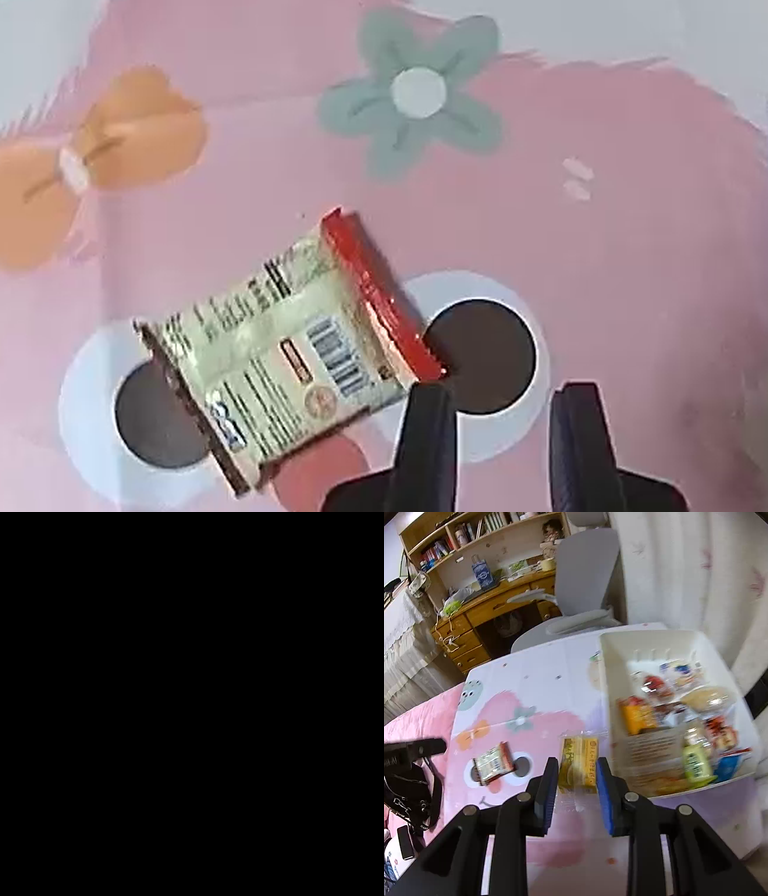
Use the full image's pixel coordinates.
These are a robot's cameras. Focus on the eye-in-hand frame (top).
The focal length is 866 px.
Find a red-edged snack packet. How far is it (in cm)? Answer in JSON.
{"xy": [294, 353], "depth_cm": 29.9}
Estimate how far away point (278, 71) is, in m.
0.337
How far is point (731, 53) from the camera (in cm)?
36.4
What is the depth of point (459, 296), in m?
0.316
